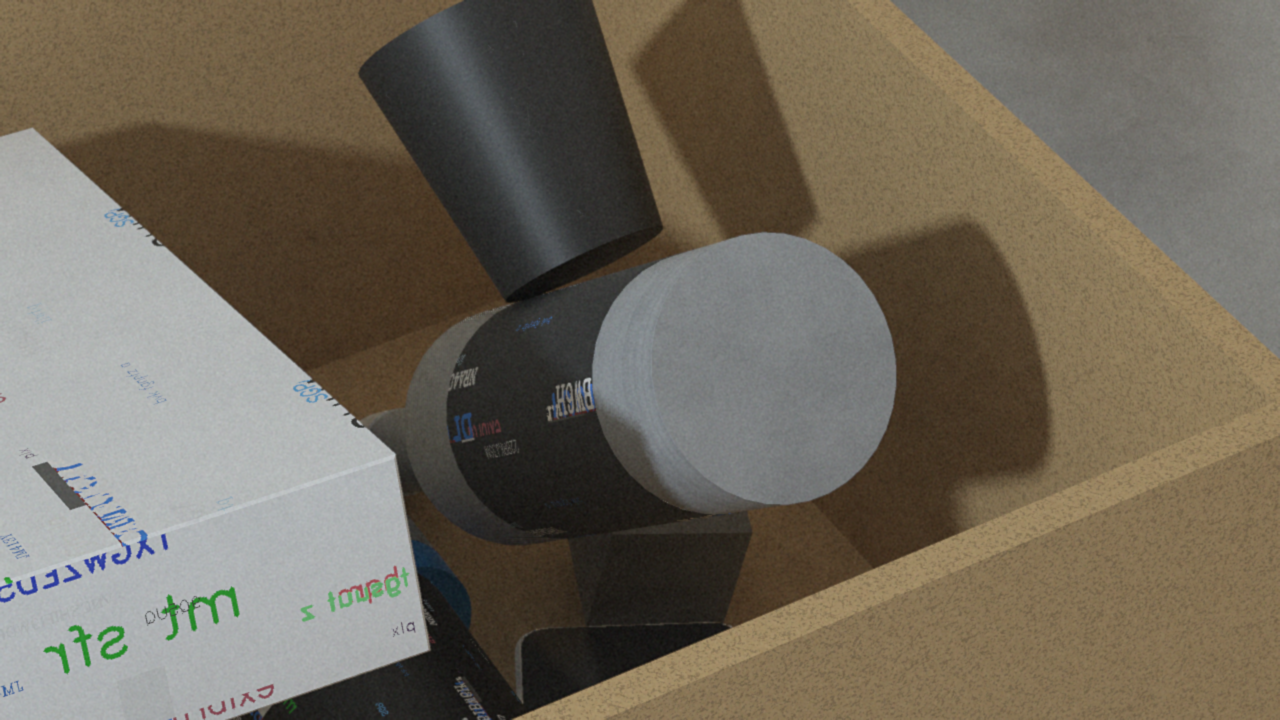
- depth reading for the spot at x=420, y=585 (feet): 4.1
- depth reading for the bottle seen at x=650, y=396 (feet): 3.7
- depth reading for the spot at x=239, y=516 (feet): 3.3
